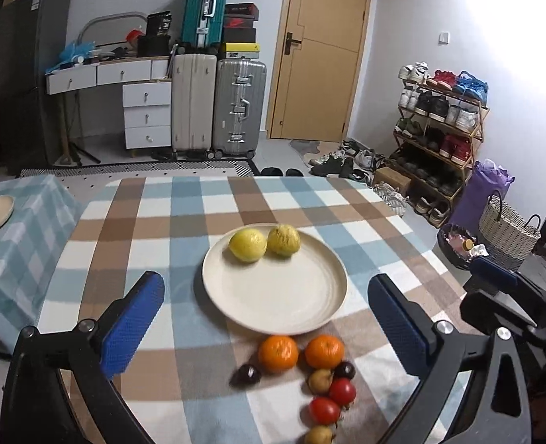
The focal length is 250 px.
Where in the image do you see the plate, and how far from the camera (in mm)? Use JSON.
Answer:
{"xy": [272, 295], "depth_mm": 321}

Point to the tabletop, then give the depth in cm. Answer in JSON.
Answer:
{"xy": [145, 232], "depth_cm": 38.2}

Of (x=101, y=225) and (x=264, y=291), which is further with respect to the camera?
(x=101, y=225)

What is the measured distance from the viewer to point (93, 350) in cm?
5.3

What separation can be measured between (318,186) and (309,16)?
2.12 m

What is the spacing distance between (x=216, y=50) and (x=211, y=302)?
66.91 inches

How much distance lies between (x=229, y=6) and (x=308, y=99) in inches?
48.63

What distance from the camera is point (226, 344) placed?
0.837 feet

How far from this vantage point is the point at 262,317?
29.0 cm

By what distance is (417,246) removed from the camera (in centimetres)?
45.9

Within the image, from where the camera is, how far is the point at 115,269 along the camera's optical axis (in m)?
0.30

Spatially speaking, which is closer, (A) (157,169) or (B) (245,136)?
(A) (157,169)

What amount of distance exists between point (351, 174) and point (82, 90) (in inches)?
91.63

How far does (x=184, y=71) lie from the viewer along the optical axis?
1.31 meters

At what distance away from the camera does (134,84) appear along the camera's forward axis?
1240 millimetres

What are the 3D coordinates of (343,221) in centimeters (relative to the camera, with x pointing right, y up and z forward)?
(14.8, 0.0, 49.9)

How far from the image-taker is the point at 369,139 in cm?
234.1

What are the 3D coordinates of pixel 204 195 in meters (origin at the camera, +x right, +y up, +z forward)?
(-0.145, 0.056, 0.504)

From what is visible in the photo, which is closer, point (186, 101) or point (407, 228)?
point (407, 228)
